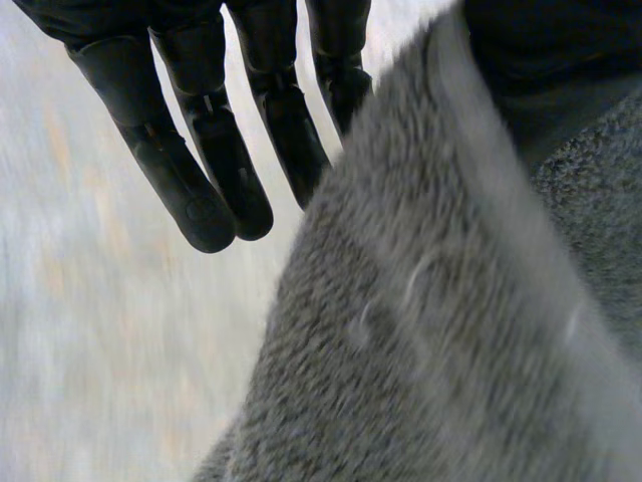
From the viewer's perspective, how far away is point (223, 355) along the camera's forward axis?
540mm

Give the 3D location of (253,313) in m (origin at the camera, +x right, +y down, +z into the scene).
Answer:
(-0.096, 0.097, 0.553)

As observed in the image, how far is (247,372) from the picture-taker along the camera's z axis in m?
0.542

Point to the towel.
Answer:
[421,342]

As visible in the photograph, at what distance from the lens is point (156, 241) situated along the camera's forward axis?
0.552 m

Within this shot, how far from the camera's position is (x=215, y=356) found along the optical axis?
0.539 meters

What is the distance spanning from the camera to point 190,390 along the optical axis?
20.84 inches

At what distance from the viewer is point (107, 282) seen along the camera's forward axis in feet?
1.762

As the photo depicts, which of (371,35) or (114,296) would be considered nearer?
(114,296)

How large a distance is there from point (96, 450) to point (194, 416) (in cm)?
12.8

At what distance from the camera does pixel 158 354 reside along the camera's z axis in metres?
0.531

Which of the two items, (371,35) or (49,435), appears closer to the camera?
(49,435)

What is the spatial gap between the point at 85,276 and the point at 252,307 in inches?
9.07

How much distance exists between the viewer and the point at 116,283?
1.766 feet

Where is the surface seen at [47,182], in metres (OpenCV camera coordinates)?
(-0.384, -0.087, 0.547)

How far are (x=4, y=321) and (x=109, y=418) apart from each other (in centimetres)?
18.9

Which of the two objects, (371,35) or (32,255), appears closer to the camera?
(32,255)

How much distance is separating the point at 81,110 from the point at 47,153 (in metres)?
0.077
